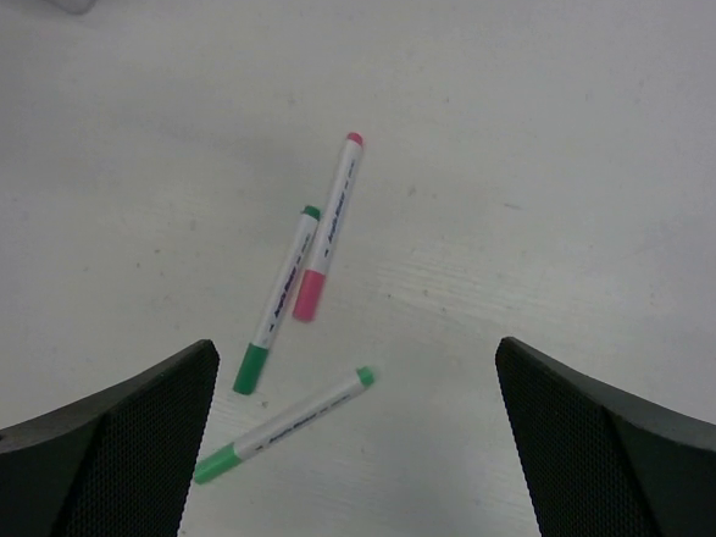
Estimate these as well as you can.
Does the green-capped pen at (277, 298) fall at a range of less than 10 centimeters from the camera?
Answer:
no
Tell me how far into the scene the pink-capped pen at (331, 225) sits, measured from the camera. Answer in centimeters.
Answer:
Maybe 29.9 centimeters.
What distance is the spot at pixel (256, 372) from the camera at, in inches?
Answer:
Approximately 11.4 inches.
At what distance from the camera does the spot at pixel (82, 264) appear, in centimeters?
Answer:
Its depth is about 31.9 centimeters.
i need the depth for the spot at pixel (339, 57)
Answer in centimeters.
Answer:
Maybe 32.6 centimeters.
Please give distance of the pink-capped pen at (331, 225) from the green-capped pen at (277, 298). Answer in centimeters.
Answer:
Around 5.6 centimeters, point to point.
